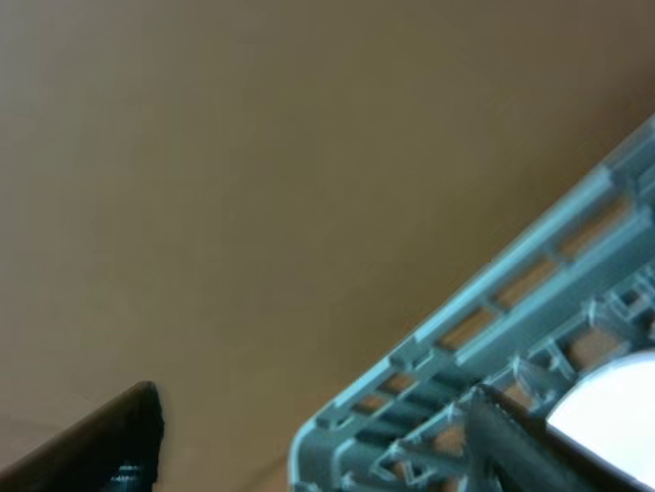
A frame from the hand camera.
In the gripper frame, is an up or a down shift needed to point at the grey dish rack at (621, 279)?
down

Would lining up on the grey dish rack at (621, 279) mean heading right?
yes

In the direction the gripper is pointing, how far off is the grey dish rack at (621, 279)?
182 millimeters

